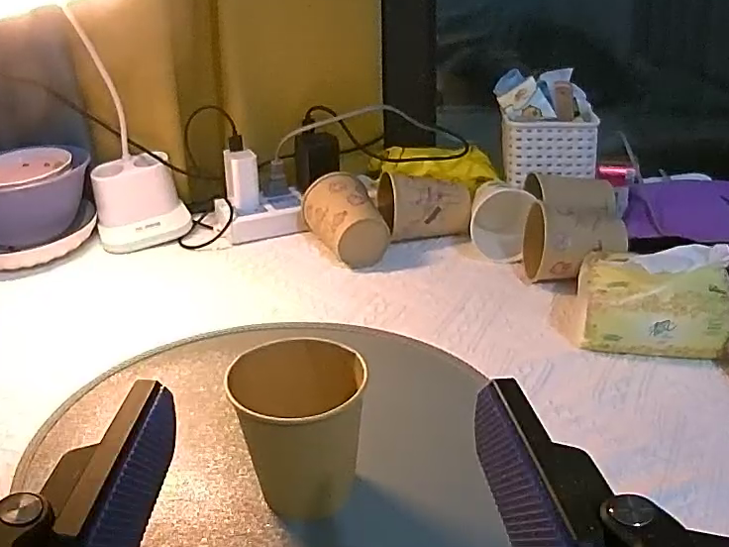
Is the brown paper cup at (x=296, y=392)'s width bigger than 2 cm?
Yes
How far is it from the desk lamp at (x=137, y=200) over to the brown paper cup at (x=296, y=392) (cm)? A rough figure will do.
40 cm
